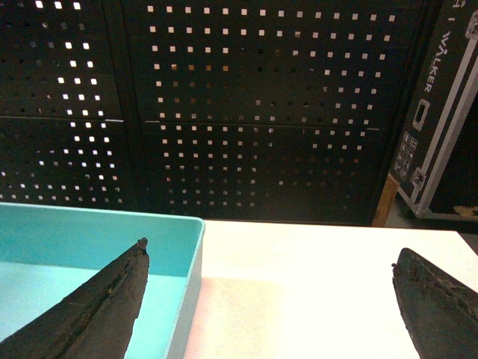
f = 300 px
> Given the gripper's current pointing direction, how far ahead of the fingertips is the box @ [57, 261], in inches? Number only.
9
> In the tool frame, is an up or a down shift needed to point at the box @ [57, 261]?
down
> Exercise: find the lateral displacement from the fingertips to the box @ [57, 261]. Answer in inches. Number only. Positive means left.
11
